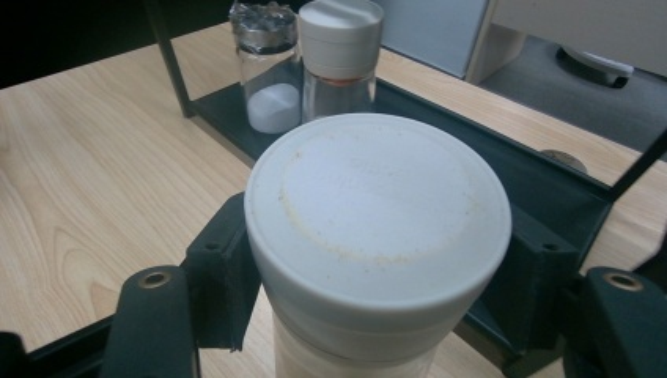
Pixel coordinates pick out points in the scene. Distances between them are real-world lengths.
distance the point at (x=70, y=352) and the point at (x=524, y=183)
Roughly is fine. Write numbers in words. Three hundred eighty-three millimetres
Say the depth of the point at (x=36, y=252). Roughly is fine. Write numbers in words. Two hundred ninety-nine millimetres
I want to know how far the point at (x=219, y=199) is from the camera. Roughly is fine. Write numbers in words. Three hundred forty-five millimetres
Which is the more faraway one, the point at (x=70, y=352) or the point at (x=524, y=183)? The point at (x=524, y=183)
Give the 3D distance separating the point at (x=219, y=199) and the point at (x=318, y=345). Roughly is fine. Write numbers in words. Two hundred ninety-four millimetres
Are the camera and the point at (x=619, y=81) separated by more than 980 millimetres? Yes
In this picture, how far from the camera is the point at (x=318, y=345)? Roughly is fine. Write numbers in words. Seventy-four millimetres
